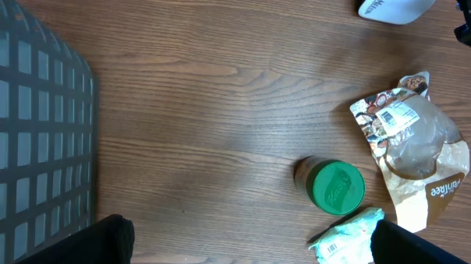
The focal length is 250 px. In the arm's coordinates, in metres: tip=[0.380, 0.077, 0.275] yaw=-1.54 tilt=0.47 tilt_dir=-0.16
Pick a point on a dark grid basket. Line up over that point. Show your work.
Dark grid basket: at (49, 93)
Where the gripper would land: (231, 164)
Gap right in the picture ~ -0.165 m
Gap up in the picture ~ 0.075 m
Picture right, in the arm's axes = (cos(yaw), sin(yaw)) = (cos(-1.54), sin(-1.54)) = (0.031, -1.000)
Picture up, in the arm's axes = (-sin(yaw), cos(yaw)) = (1.000, 0.031)
Move = gap right * picture right + gap up * picture up = -0.165 * (0.031, -1.000) + 0.075 * (1.000, 0.031) = (0.070, 0.167) m
Target = tip + move = (0.380, 0.077) + (0.070, 0.167) = (0.450, 0.244) m
Length of the move = sqrt(0.070**2 + 0.167**2) = 0.181 m
Lined up before moving (within 0.02 m)? 0.181 >= 0.02, so no
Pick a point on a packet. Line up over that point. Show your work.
Packet: at (419, 151)
Where the gripper would land: (231, 164)
Gap right in the picture ~ 0.266 m
Gap up in the picture ~ 0.022 m
Picture right, in the arm's axes = (cos(yaw), sin(yaw)) = (cos(-1.54), sin(-1.54)) = (0.031, -1.000)
Picture up, in the arm's axes = (-sin(yaw), cos(yaw)) = (1.000, 0.031)
Move = gap right * picture right + gap up * picture up = 0.266 * (0.031, -1.000) + 0.022 * (1.000, 0.031) = (0.030, -0.265) m
Target = tip + move = (0.380, 0.077) + (0.030, -0.265) = (0.410, -0.188) m
Length of the move = sqrt(0.030**2 + (-0.265)**2) = 0.267 m
Lined up before moving (within 0.02 m)? 0.267 >= 0.02, so no
